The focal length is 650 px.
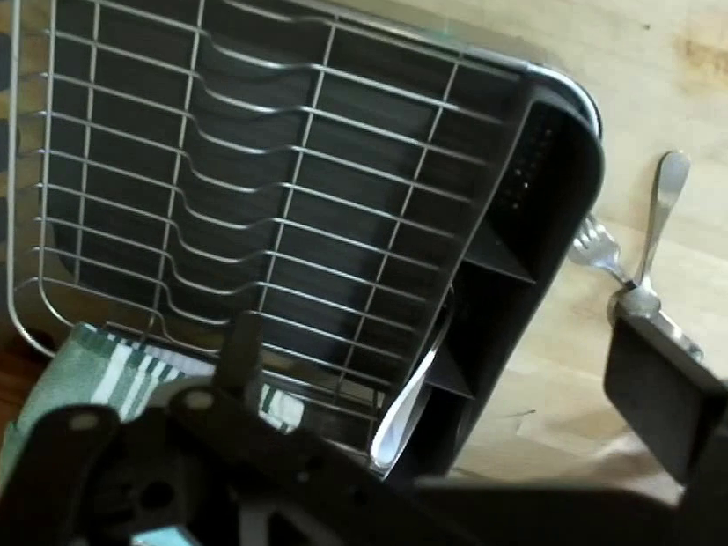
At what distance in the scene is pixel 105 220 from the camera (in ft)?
1.69

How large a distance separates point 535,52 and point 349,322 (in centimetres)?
24.9

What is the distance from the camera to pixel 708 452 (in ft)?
0.32

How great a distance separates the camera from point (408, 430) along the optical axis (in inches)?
18.48

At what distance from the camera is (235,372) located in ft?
0.41

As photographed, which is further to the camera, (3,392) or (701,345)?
(701,345)

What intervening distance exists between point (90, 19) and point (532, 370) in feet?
1.53

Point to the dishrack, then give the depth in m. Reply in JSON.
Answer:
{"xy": [247, 170], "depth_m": 0.482}

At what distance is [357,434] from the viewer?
52.9 centimetres

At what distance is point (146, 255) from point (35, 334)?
116 mm

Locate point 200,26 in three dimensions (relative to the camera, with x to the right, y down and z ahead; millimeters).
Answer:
(-112, -168, 430)

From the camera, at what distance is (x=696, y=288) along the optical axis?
548 millimetres

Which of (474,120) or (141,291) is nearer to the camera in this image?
(474,120)

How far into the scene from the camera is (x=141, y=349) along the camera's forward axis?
50.4 centimetres

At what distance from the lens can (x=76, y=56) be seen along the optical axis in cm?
44.7

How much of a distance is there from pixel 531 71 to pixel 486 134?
0.08 metres

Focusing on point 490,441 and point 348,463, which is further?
point 490,441

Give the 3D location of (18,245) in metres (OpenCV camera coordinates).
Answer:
(-0.269, -0.022, 0.483)
